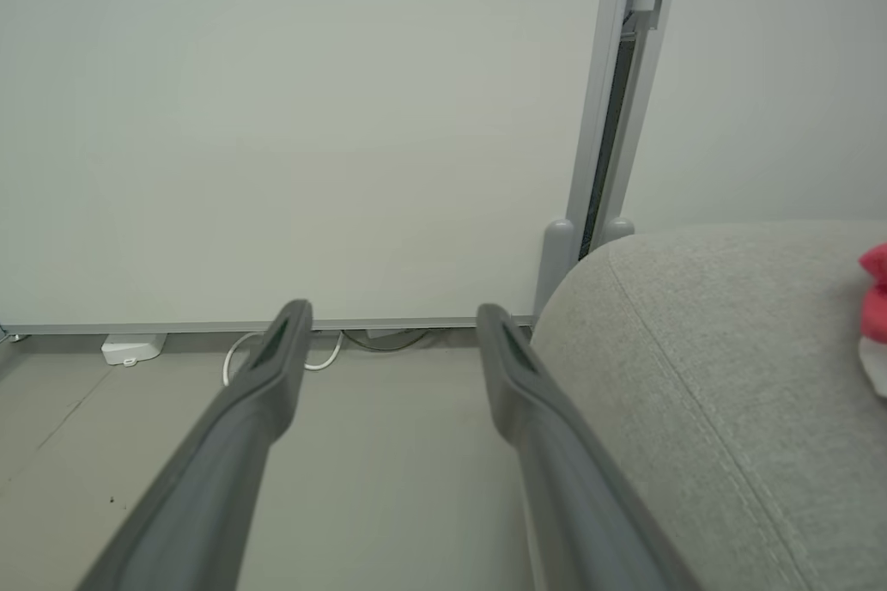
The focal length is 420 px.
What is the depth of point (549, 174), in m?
0.550
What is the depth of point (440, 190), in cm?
56.7
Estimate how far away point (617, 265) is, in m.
0.295
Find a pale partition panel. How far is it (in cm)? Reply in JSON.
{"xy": [239, 159], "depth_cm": 55.5}
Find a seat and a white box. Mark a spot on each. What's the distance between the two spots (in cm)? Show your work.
Seat: pixel (710, 349), depth ≈ 19.9 cm
White box: pixel (130, 349), depth ≈ 74.3 cm
Gap across the image ≈ 62.8 cm
Depth gap = 74.3 - 19.9 = 54.4 cm
Total distance = √(gap across the image² + depth gap²) = √(62.8² + 54.4²) = 83.1 cm
